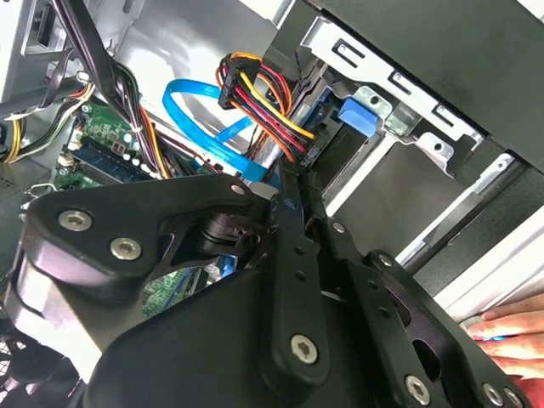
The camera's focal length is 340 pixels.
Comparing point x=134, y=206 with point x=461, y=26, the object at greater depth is point x=461, y=26.
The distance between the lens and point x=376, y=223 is 242 millimetres.
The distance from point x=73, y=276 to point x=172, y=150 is 205 millimetres.
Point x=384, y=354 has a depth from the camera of 72 millimetres.
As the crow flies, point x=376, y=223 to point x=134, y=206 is 192 millimetres.
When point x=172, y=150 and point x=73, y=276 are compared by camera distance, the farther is point x=172, y=150.
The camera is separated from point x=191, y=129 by 164 millimetres.
